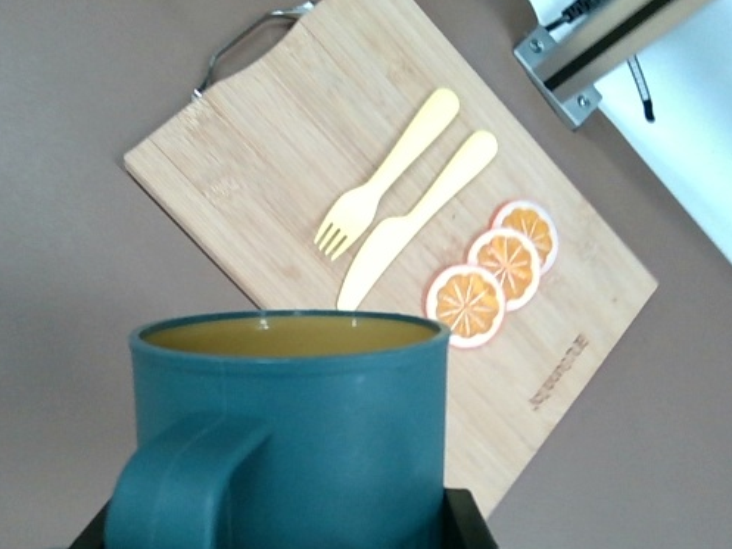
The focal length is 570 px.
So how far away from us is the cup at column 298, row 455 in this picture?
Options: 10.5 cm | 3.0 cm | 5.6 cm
10.5 cm

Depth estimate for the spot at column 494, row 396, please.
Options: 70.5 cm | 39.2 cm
39.2 cm

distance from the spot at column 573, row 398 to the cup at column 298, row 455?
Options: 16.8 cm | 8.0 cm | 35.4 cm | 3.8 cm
35.4 cm

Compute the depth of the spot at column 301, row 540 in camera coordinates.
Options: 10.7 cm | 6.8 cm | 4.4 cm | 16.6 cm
10.7 cm

